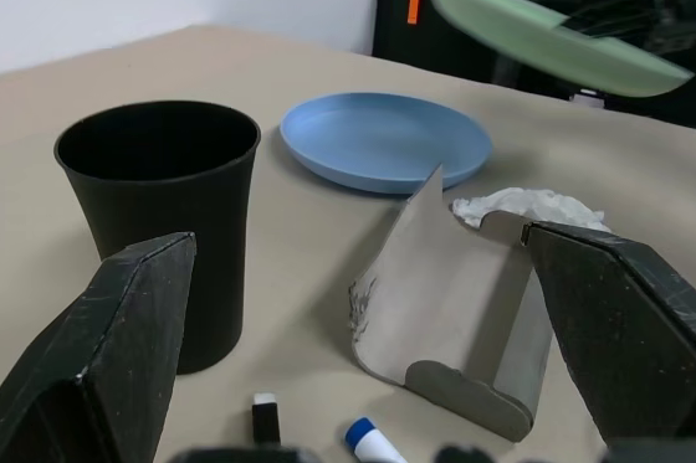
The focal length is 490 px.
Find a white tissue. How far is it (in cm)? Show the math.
Pixel: (538, 205)
Edges: (453, 206), (592, 210)
Apparent span = √((592 − 453)² + (210 − 206)²) = 139 px
Physical span ≈ 9.7 cm
Distance = focal length × physical span / apparent span = 490 × 9.7 / 139 = 34.2 cm
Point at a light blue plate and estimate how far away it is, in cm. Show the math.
Pixel: (367, 140)
Edges: (283, 137), (491, 149)
Apparent span = √((491 − 283)² + (149 − 137)²) = 208 px
Physical span ≈ 18.0 cm
Distance = focal length × physical span / apparent span = 490 × 18.0 / 208 = 42.4 cm
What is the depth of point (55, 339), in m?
0.062
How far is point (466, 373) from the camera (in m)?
0.234
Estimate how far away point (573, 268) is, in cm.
8.6
